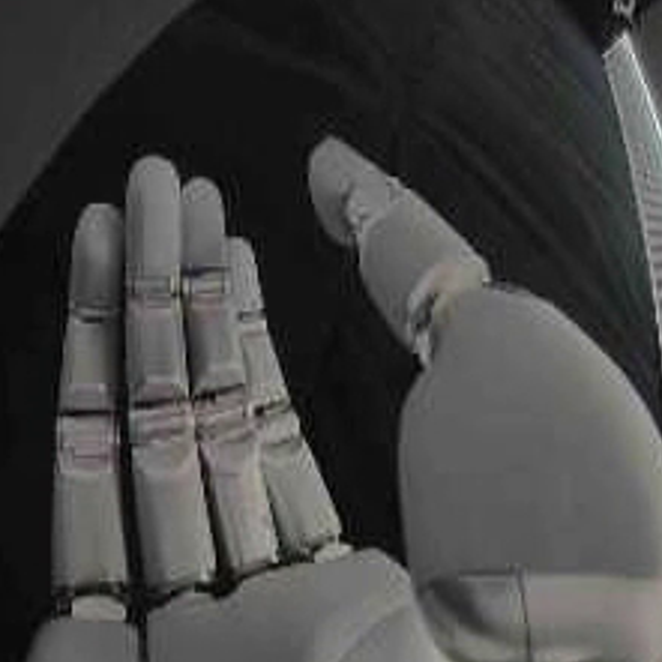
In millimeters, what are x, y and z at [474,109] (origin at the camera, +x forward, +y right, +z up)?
(1124, 441, 550)

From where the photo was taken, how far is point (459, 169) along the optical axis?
1014 mm

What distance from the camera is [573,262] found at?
1206 millimetres

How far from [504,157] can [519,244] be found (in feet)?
0.84

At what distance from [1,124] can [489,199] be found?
1089 millimetres

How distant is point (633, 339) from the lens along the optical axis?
1327 mm

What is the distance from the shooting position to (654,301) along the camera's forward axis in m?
1.53

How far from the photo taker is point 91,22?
208mm

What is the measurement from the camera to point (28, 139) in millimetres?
211

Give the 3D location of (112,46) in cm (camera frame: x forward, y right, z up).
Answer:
(25.2, -16.8, 17.1)

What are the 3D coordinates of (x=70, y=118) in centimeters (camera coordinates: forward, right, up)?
(24.9, -19.5, 12.5)

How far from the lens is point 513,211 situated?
1.09 metres

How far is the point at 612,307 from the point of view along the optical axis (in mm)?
1291

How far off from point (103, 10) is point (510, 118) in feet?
4.45

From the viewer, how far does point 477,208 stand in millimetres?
1005
